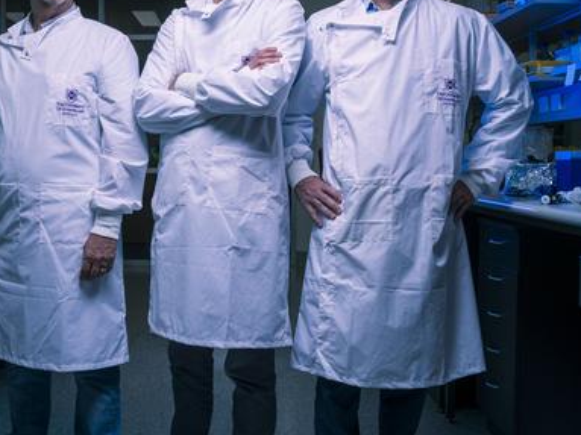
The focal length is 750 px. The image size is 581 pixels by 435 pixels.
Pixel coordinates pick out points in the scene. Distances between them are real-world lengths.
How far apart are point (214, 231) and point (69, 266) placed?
14.6 inches

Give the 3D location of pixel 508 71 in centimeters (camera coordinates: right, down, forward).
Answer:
(54, -36, 192)

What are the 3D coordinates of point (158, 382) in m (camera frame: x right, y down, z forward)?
(-0.56, 0.70, 3.18)

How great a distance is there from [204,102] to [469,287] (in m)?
0.80

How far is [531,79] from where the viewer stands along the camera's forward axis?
381 centimetres

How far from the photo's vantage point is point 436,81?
1.82m

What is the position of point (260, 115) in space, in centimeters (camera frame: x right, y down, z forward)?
(-7, -24, 180)

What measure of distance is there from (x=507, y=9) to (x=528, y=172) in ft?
5.58

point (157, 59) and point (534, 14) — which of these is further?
point (534, 14)

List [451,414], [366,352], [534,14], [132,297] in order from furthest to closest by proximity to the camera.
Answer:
[132,297]
[534,14]
[451,414]
[366,352]

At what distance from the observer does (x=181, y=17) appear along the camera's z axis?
1.92m

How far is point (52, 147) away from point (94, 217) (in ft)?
0.65

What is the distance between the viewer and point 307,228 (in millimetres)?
7138

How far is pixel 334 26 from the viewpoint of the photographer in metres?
1.87

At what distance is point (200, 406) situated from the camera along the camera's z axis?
6.47 ft

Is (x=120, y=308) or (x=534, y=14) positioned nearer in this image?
(x=120, y=308)

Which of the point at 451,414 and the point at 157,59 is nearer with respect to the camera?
the point at 157,59

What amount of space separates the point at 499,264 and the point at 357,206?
943mm

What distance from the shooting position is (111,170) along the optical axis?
1.79 meters

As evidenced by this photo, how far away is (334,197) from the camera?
5.89 ft

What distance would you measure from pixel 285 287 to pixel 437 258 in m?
0.36

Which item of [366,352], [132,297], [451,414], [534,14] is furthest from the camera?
[132,297]

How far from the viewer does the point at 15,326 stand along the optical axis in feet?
6.02
